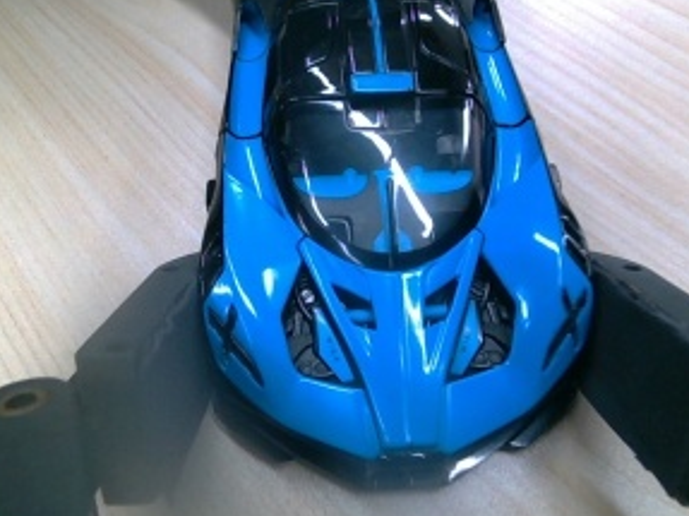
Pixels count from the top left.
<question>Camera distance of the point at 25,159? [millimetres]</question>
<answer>134</answer>
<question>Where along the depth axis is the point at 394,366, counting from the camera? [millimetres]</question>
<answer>83</answer>
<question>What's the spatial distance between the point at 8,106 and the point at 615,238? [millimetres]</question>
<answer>162</answer>
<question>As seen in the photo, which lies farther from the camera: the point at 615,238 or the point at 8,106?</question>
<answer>point at 8,106</answer>
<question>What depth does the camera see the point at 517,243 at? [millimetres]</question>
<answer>90</answer>
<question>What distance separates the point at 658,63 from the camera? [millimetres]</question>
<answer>147</answer>
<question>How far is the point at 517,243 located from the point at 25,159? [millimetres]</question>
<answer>123</answer>
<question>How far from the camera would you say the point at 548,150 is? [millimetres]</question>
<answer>132</answer>
